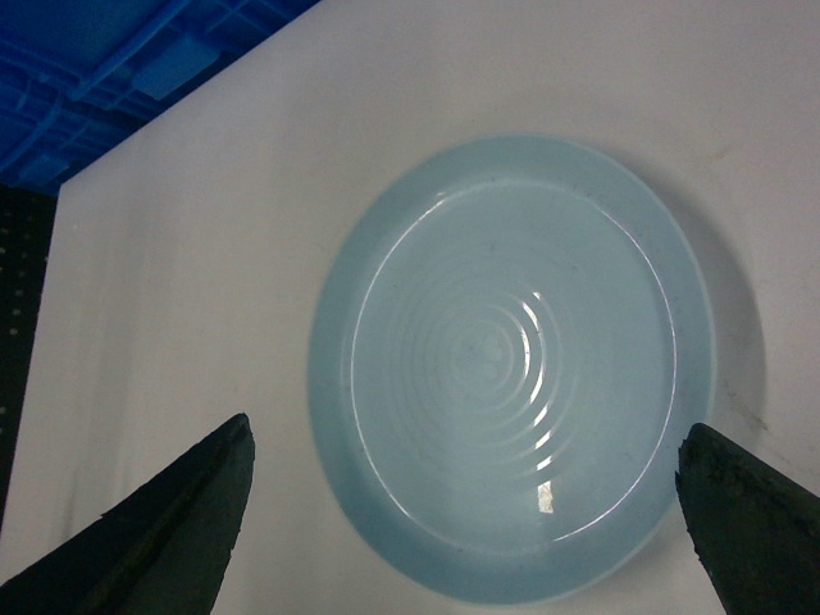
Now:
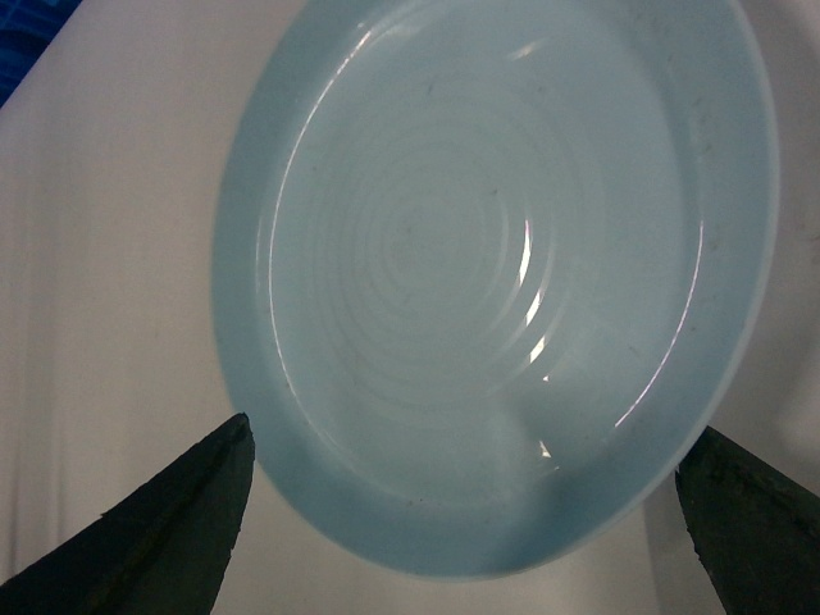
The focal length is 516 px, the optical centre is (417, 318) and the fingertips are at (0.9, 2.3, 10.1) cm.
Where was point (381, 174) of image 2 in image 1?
[450, 302]
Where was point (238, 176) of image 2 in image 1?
[336, 285]
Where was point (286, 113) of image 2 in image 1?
[376, 242]
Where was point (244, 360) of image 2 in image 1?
[329, 426]
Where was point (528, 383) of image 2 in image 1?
[554, 471]
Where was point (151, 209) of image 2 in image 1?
[237, 286]
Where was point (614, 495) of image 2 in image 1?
[613, 555]
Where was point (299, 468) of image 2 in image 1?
[373, 516]
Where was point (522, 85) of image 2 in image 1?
[559, 261]
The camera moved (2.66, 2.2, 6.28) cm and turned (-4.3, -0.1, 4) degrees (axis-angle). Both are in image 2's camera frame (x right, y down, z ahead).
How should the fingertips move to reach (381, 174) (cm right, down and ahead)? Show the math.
Same point in image 1: (450, 302)
Lens distortion: small
With the camera's turn undone = (450, 302) rotated by (4.3, 0.1, -4) degrees = (449, 261)
Parallax in y = 261 − 174 = 87 px
Pixels from centre = 261 − 318 = -57 px
Depth = (focal length × move down − pixels from centre × move ahead) ÷ parallax = (516 × 2.2 − (-57) × 6.28) ÷ 87 = (1135.2 − (-357.96)) ÷ 87 = 1493.16 ÷ 87 = 17.2 cm
Right of the camera = (x − centre x) × depth ÷ focal length = (381 − 417) × 17.2 ÷ 516 = -1.2 cm
Down from the camera = (y − centre y) × depth ÷ focal length = (174 − 318) × 17.2 ÷ 516 = -4.8 cm
From the fingertips = (right, down, depth) − fingertips = (-1.2, -4.8, 17.2) − (0.9, 2.3, 10.1) = (-2.1, -7.1, 7.1) cm
If I closed now, would that point be between the fingertips? no
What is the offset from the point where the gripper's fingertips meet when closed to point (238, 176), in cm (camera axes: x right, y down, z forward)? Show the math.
Same point in image 1: (336, 285)
Lens distortion: small
With the camera's turn undone = (336, 285) rotated by (4.3, 0.1, -4) degrees = (333, 252)
Parallax in x = 333 − 238 = 95 px
Pixels from centre = 333 − 417 = -84 px
Depth = (focal length × move right − pixels from centre × move ahead) ÷ parallax = (516 × 2.66 − (-84) × 6.28) ÷ 95 = (1372.56 − (-527.52)) ÷ 95 = 1900.08 ÷ 95 = 20.0 cm
Right of the camera = (x − centre x) × depth ÷ focal length = (238 − 417) × 20.0 ÷ 516 = -6.9 cm
Down from the camera = (y − centre y) × depth ÷ focal length = (176 − 318) × 20.0 ÷ 516 = -5.5 cm
From the fingertips = (right, down, depth) − fingertips = (-6.9, -5.5, 20.0) − (0.9, 2.3, 10.1) = (-7.8, -7.8, 9.9) cm
If I closed now, would that point be between the fingertips? no
